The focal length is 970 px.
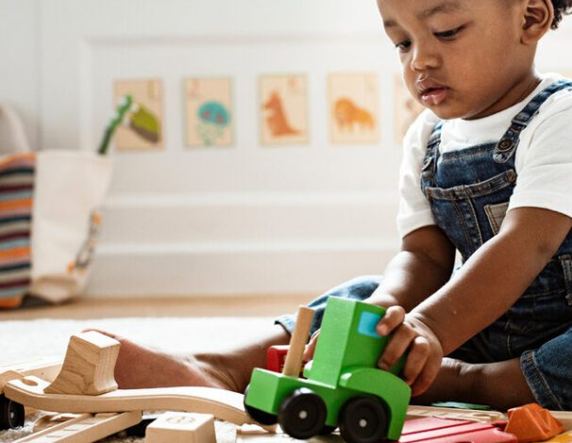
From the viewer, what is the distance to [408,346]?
64cm

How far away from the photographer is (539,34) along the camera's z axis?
856mm

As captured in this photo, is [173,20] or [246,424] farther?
[173,20]

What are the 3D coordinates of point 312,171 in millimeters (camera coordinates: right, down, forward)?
(55, -104, 1977)

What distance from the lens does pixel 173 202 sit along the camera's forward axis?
1.97 m

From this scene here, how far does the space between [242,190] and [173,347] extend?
0.82m

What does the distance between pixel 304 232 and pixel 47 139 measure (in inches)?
21.9

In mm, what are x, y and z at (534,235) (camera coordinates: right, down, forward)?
(192, 11, 739)

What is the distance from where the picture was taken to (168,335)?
4.28ft

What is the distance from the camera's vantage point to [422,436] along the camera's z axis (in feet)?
2.05

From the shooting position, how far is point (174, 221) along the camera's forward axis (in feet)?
6.49

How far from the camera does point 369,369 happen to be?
2.00ft

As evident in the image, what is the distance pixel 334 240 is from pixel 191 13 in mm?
550

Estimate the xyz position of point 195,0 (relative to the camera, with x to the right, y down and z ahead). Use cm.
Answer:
(-18, -45, 197)

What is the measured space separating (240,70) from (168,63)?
147mm

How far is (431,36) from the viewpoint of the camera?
2.63ft

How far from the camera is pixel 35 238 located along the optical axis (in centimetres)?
179

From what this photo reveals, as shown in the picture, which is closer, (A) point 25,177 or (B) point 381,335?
(B) point 381,335

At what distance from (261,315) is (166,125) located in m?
0.58

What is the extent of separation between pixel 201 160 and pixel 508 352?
119 centimetres

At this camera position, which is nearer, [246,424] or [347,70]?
[246,424]
